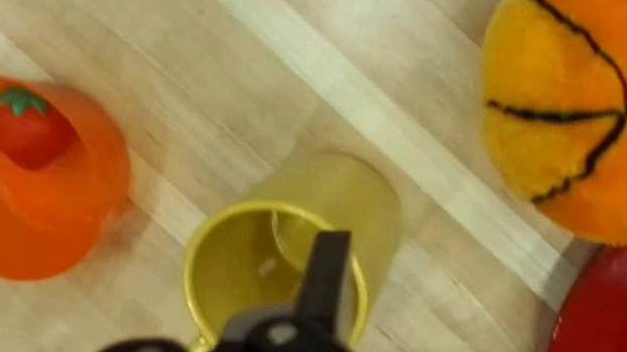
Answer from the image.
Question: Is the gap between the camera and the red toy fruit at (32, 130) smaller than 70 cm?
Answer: Yes.

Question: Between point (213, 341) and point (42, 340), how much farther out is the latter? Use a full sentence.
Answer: Compared with point (213, 341), point (42, 340) is farther from the lens by 16.7 cm.

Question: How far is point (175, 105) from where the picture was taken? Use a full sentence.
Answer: The camera is separated from point (175, 105) by 43.3 cm.

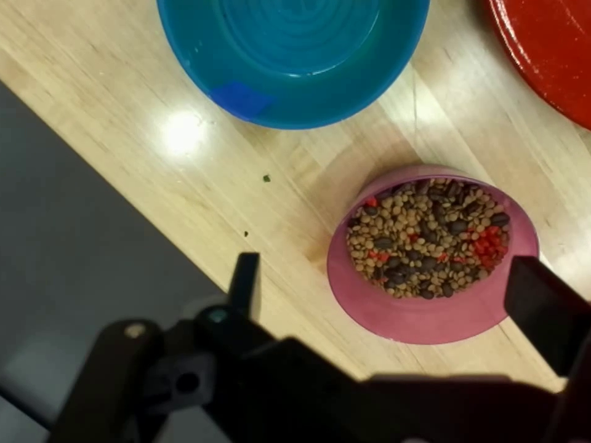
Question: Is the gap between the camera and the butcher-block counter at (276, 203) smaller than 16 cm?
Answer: No.

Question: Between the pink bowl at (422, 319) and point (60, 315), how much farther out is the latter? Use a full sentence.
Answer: Compared with the pink bowl at (422, 319), point (60, 315) is farther from the lens by 144.4 cm.

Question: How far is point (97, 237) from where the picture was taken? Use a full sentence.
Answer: The camera is separated from point (97, 237) by 153.3 cm.

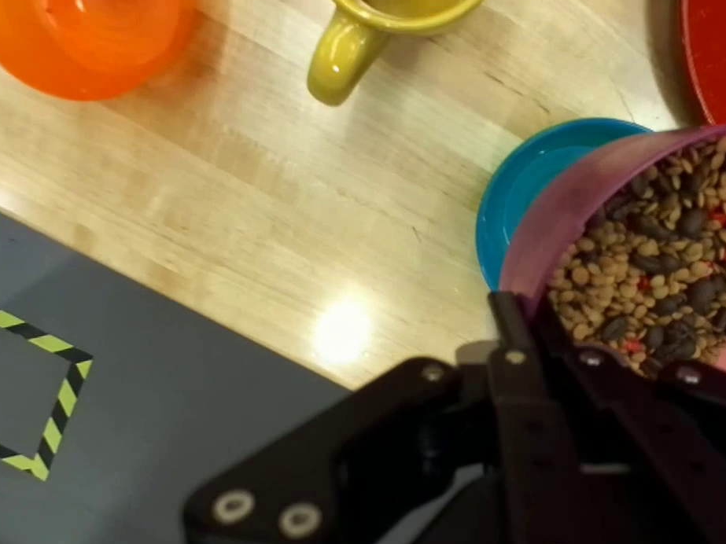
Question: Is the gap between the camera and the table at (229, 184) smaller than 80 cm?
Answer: Yes.

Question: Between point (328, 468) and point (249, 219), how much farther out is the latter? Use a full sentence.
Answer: Compared with point (328, 468), point (249, 219) is farther from the lens by 28.7 cm.

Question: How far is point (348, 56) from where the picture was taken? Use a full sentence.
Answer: The camera is separated from point (348, 56) by 24.7 cm.

